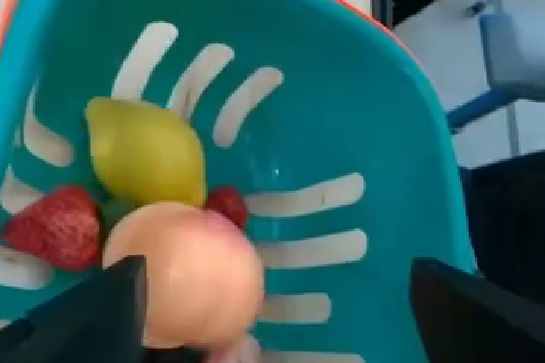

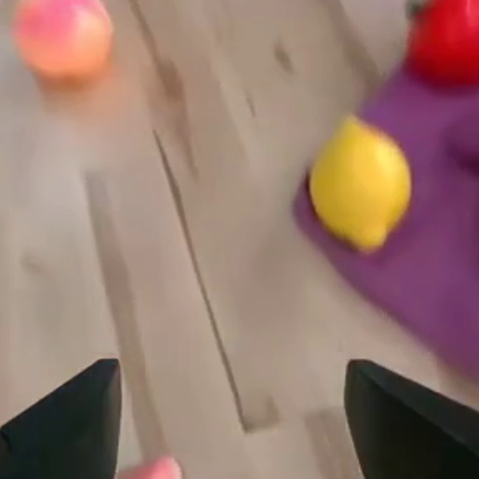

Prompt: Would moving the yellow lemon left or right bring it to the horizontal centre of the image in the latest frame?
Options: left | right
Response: left

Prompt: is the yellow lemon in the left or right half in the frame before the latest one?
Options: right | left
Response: left

